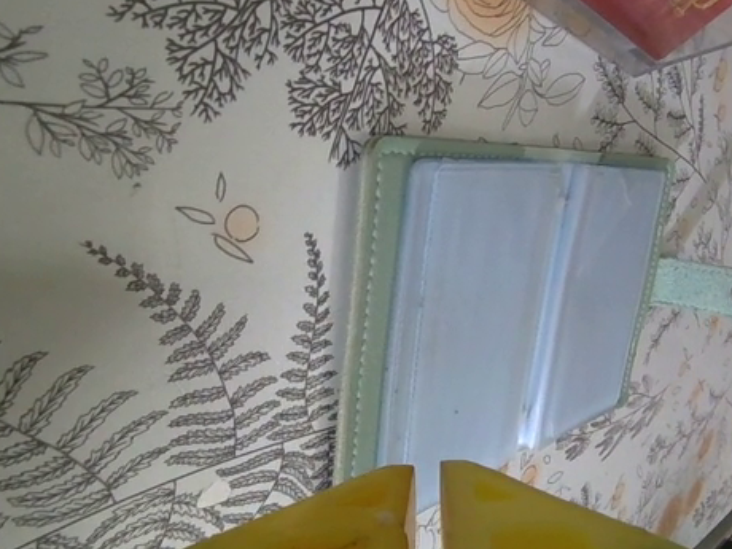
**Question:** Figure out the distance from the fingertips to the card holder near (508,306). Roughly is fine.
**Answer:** I estimate 9 cm.

